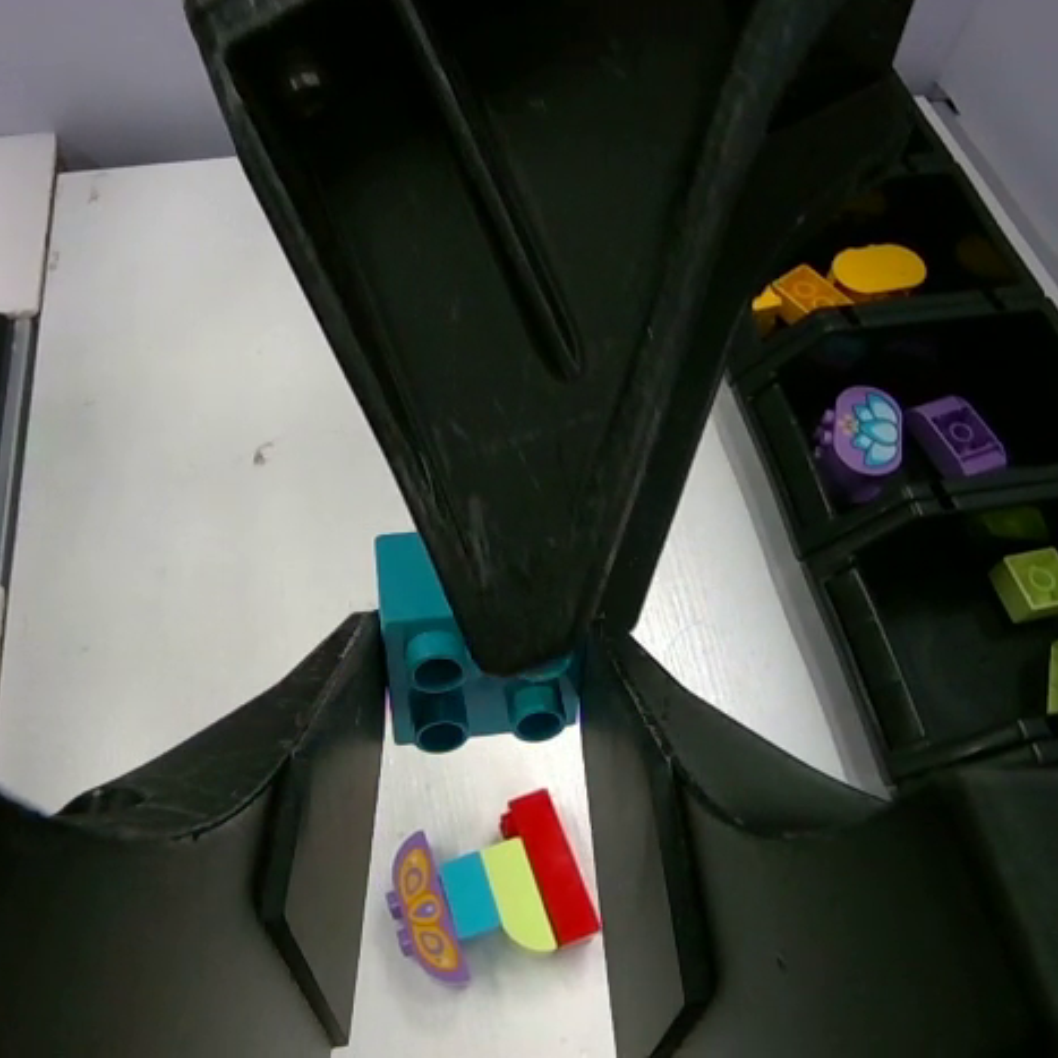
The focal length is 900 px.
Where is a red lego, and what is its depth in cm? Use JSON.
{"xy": [531, 818], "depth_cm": 39.3}
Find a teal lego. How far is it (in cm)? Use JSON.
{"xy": [447, 701], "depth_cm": 13.7}
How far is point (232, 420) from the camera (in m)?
0.543
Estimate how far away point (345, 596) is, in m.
0.483
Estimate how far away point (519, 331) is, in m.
0.104
